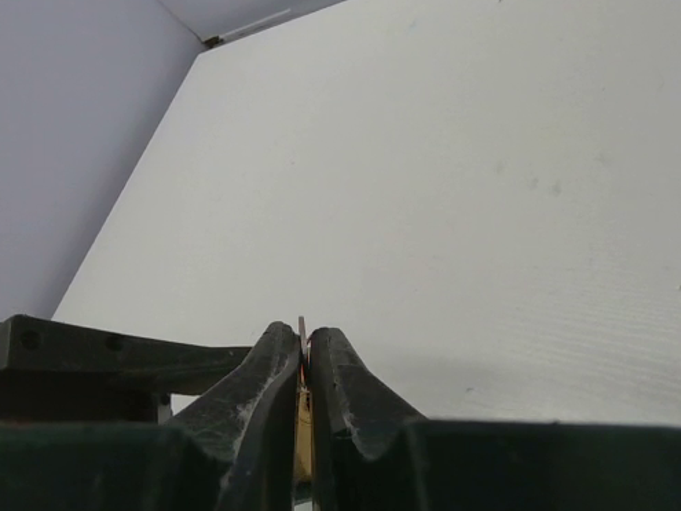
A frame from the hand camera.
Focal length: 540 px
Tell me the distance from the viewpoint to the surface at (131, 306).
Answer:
58.3 centimeters.
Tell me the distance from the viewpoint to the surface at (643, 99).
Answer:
33.0 centimeters.
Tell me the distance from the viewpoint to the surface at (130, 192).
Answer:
75.0 centimeters.
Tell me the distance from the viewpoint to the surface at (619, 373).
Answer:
26.2 centimeters.
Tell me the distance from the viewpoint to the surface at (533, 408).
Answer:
27.7 centimeters.
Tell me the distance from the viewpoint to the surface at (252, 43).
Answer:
74.0 centimeters.
